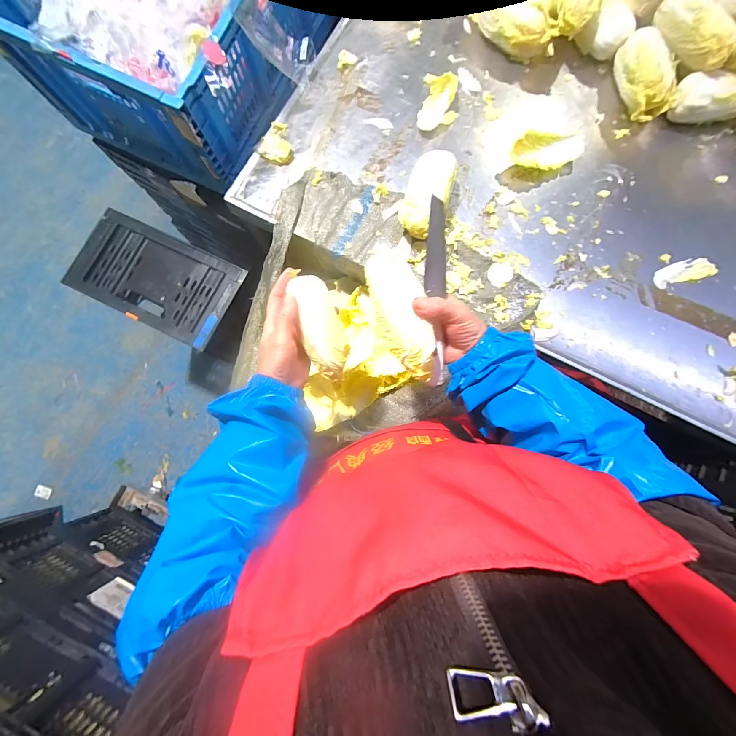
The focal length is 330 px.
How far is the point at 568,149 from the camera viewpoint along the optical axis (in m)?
0.58

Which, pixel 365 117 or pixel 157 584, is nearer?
pixel 157 584

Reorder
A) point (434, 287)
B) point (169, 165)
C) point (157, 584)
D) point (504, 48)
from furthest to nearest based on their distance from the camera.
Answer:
point (169, 165)
point (504, 48)
point (434, 287)
point (157, 584)

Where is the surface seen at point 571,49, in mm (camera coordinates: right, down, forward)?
(373, -584, 604)

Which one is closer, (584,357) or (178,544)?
(178,544)

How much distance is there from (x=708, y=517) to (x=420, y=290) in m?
0.30

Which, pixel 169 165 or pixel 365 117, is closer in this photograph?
pixel 365 117

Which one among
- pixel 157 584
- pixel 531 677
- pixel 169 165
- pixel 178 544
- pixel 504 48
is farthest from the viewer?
pixel 169 165

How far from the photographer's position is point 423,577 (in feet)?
0.53

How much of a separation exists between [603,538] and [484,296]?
434 mm

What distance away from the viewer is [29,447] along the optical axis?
1.27 meters

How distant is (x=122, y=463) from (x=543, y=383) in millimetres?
1518

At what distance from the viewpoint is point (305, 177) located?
584 millimetres

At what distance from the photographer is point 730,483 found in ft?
1.81

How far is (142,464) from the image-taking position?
127.1cm

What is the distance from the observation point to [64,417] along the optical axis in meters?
1.29

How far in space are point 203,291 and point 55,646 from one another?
78.8 centimetres

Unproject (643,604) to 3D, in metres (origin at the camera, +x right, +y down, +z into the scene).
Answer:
(0.131, 0.112, 0.156)

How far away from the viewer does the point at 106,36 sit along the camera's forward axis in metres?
0.48

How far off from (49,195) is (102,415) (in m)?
0.90

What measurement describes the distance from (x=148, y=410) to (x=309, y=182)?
3.774 feet

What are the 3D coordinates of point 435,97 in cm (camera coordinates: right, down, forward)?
(12.2, -48.6, 59.3)

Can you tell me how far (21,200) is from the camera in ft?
4.37
